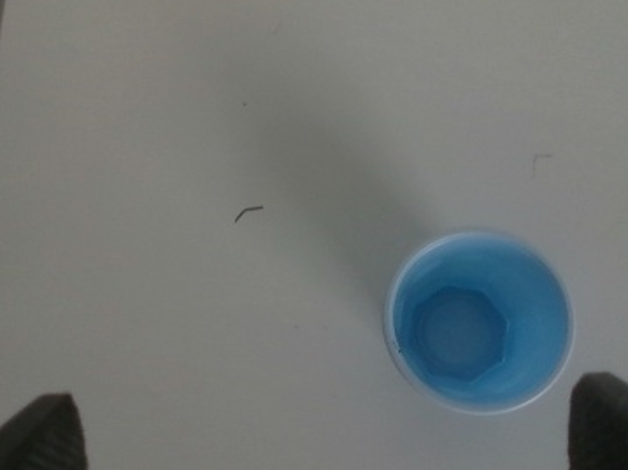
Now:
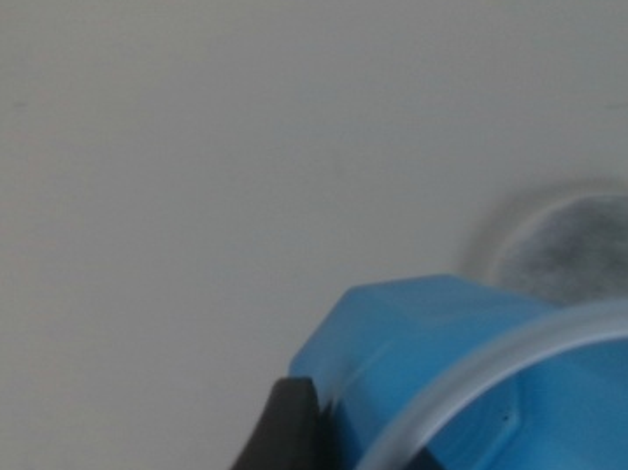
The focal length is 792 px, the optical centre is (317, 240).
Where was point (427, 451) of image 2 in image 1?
on the gripper
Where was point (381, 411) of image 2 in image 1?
on the gripper
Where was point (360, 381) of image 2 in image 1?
on the gripper
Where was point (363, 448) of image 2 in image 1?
on the gripper
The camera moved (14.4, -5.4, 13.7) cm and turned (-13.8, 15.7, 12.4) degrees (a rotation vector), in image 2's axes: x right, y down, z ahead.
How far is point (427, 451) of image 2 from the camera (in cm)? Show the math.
In image 1: it moves with the camera, so can't triangulate
Estimated depth: about 9.3 cm
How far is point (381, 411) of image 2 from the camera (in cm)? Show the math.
In image 1: it moves with the camera, so can't triangulate
Estimated depth: about 10.2 cm
